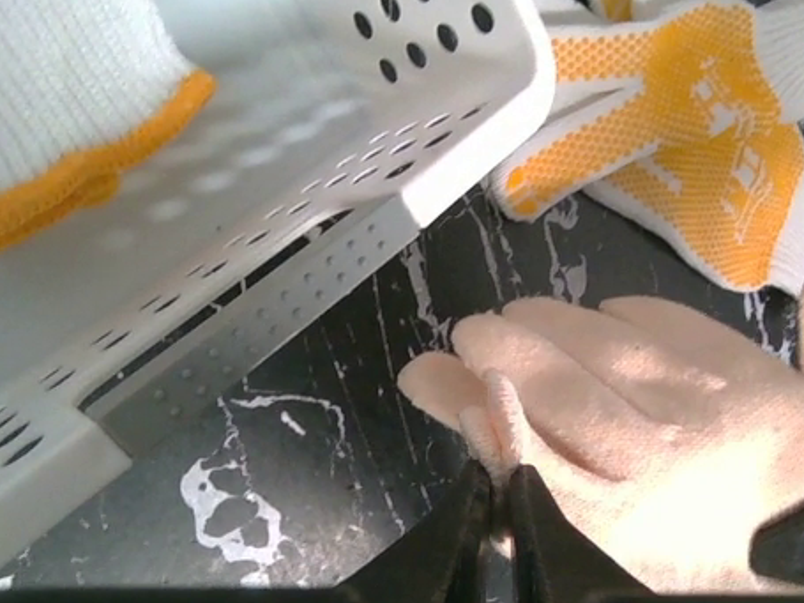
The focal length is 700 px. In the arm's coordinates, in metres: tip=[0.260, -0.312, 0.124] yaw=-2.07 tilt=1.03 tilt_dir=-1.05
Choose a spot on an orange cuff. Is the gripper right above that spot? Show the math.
Orange cuff: pixel (57, 105)
Going straight down, the gripper lands at: (288, 433)
Error right in the image ≈ -0.068 m
Error up in the image ≈ 0.087 m
Image right, in the arm's axes = (cos(yaw), sin(yaw)) = (cos(-2.07), sin(-2.07)) = (-0.479, -0.878)
Image up, in the arm's axes = (-sin(yaw), cos(yaw)) = (0.878, -0.479)
Move = error right × image right + error up × image up = -0.068 × (-0.479, -0.878) + 0.087 × (0.878, -0.479) = (0.109, 0.018) m
Goal = tip + move = (0.260, -0.312) + (0.109, 0.018) = (0.369, -0.294) m
Length of the move = √(0.109² + 0.018²) = 0.110 m
Lined up (within 0.02 m)? 0.110 ≥ 0.02, so no
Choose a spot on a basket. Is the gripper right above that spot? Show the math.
Basket: pixel (359, 158)
Going straight down, the gripper lands at: (288, 433)
Error right in the image ≈ 0.007 m
Error up in the image ≈ 0.085 m
Image right, in the arm's axes = (cos(yaw), sin(yaw)) = (cos(-2.07), sin(-2.07)) = (-0.479, -0.878)
Image up, in the arm's axes = (-sin(yaw), cos(yaw)) = (0.878, -0.479)
Move = error right × image right + error up × image up = 0.007 × (-0.479, -0.878) + 0.085 × (0.878, -0.479) = (0.071, -0.047) m
Goal = tip + move = (0.260, -0.312) + (0.071, -0.047) = (0.331, -0.359) m
Length of the move = √(0.071² + (-0.047)²) = 0.085 m
Lined up (within 0.02 m)? 0.085 ≥ 0.02, so no
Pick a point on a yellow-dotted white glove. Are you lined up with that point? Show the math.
Yellow-dotted white glove: pixel (711, 129)
Going straight down, the gripper lands at: (288, 433)
Error right in the image ≈ 0.189 m
Error up in the image ≈ 0.132 m
Image right, in the arm's axes = (cos(yaw), sin(yaw)) = (cos(-2.07), sin(-2.07)) = (-0.479, -0.878)
Image up, in the arm's axes = (-sin(yaw), cos(yaw)) = (0.878, -0.479)
Move = error right × image right + error up × image up = 0.189 × (-0.479, -0.878) + 0.132 × (0.878, -0.479) = (0.025, -0.229) m
Goal = tip + move = (0.260, -0.312) + (0.025, -0.229) = (0.285, -0.541) m
Length of the move = √(0.025² + (-0.229)²) = 0.230 m
Lined up (within 0.02 m)? 0.230 ≥ 0.02, so no
